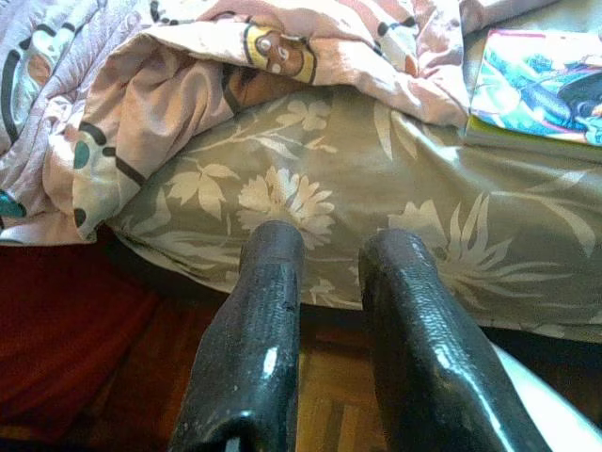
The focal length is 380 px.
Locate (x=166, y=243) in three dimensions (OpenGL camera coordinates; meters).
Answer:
(-0.172, -0.021, -0.484)

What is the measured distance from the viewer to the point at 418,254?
7.8cm

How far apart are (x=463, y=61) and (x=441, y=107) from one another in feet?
0.27

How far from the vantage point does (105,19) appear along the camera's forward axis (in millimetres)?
498

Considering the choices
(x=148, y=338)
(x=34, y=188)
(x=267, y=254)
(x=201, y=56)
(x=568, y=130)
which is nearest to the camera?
(x=267, y=254)

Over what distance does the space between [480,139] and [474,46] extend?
0.13m

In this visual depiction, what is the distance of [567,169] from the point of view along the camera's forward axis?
303 mm

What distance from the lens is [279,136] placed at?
1.249 feet

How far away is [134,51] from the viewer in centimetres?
36.6

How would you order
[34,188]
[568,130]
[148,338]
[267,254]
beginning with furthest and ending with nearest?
[148,338] → [34,188] → [568,130] → [267,254]

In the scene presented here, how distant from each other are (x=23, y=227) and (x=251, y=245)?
47.5cm

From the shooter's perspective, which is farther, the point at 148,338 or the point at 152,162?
the point at 148,338

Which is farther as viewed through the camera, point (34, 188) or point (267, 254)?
point (34, 188)

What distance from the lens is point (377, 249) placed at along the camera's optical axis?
84mm

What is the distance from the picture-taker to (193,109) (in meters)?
0.38

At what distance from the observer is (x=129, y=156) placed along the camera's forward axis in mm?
375

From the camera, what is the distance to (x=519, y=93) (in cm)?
33.5

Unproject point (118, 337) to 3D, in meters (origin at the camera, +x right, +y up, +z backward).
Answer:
(-0.371, -0.224, -0.764)

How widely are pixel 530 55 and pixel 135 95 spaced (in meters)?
0.39

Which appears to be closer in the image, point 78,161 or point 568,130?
point 568,130

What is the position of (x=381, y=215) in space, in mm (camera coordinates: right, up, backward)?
(74, 11, -352)

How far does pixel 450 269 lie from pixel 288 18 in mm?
293

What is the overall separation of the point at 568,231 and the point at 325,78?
251 millimetres
